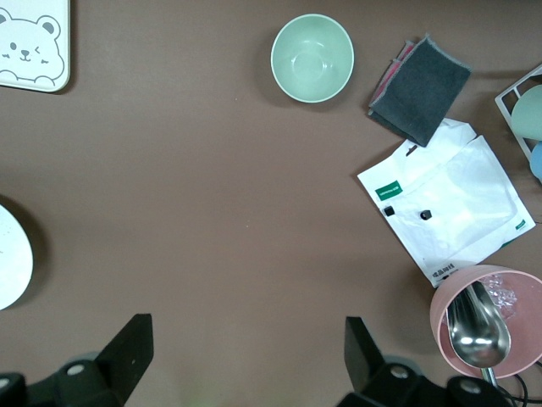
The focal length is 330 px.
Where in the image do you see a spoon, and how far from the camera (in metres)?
(483, 331), 0.545 metres

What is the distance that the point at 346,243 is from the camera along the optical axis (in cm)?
58.5

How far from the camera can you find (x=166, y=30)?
503 mm

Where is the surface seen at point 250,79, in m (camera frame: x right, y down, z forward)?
(-0.037, -0.200, 0.521)

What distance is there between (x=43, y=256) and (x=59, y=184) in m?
0.14

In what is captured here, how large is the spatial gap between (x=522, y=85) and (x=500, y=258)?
30.1cm

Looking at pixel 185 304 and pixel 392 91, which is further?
pixel 185 304

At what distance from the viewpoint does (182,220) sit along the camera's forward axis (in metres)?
0.57

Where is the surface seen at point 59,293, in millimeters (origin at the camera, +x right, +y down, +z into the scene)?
(-391, 163, 594)

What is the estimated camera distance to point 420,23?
508 mm

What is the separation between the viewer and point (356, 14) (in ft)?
1.65

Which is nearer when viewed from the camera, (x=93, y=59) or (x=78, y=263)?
(x=93, y=59)

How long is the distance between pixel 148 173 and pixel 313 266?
0.33 meters

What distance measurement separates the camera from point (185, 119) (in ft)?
1.75

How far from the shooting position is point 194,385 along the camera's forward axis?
641mm

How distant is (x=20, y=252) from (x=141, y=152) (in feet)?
0.89

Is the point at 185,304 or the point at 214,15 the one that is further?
the point at 185,304

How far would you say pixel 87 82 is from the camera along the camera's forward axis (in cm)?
51.7
